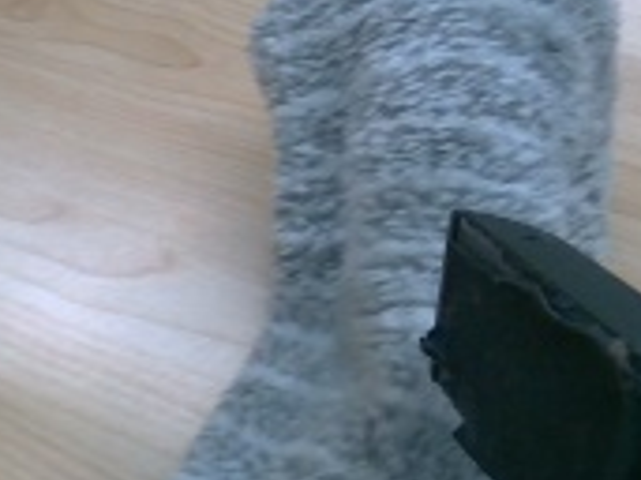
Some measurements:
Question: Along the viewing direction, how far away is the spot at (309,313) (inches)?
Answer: about 6.9 in

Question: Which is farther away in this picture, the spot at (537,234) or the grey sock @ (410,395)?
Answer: the grey sock @ (410,395)

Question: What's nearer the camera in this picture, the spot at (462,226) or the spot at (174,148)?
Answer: the spot at (462,226)

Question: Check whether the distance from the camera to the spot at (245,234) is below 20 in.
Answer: yes

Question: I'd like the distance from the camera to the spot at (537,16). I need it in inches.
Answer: about 5.8 in

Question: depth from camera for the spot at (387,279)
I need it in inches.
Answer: about 5.4 in

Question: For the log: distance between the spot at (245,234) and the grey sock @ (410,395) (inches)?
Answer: about 3.6 in

